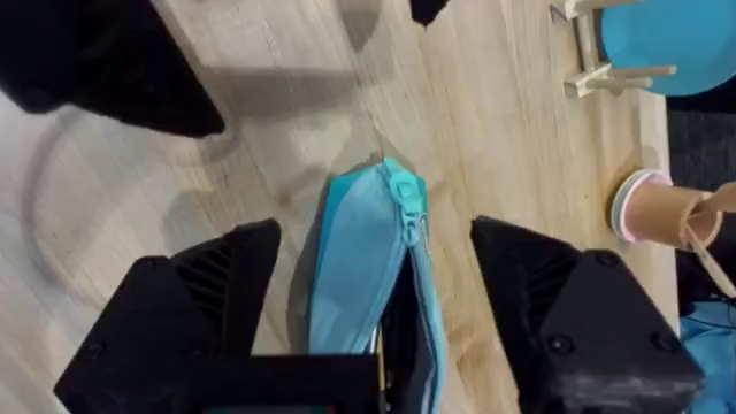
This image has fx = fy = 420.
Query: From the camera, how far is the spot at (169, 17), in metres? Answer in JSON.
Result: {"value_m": 0.255}
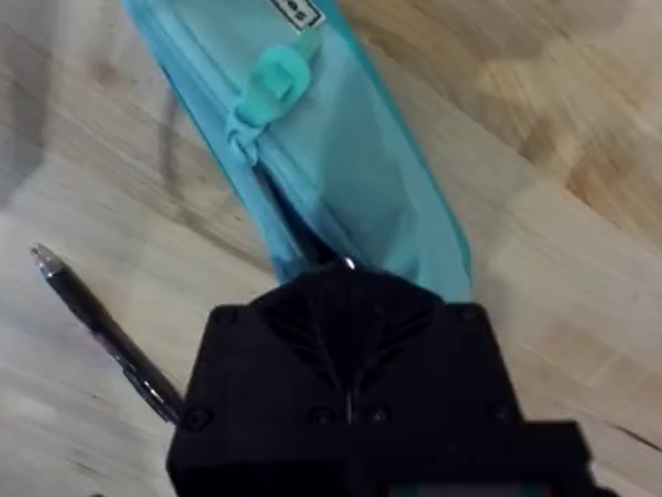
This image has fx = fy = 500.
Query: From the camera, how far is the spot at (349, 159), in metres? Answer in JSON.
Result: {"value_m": 0.202}
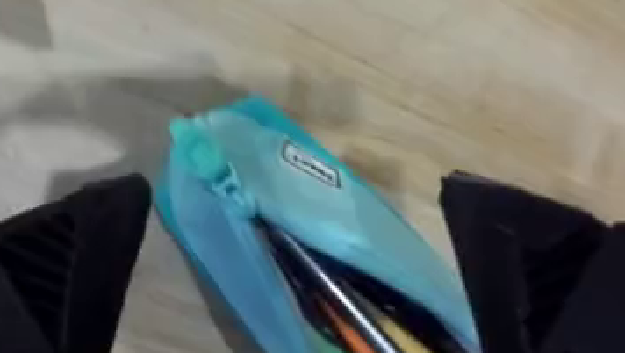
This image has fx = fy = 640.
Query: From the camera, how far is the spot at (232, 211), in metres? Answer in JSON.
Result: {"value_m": 0.242}
